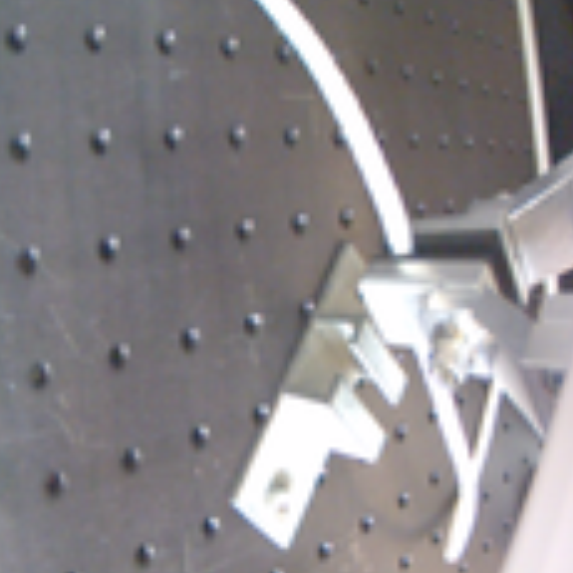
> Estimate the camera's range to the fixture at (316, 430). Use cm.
I'd estimate 19.2 cm.
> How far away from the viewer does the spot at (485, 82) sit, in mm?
Maybe 288 mm.
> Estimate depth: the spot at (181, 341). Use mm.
Approximately 168 mm.
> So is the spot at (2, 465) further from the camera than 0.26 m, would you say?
No.
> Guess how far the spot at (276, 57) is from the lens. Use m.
About 0.193 m from the camera.
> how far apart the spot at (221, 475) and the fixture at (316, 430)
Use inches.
1.5 in
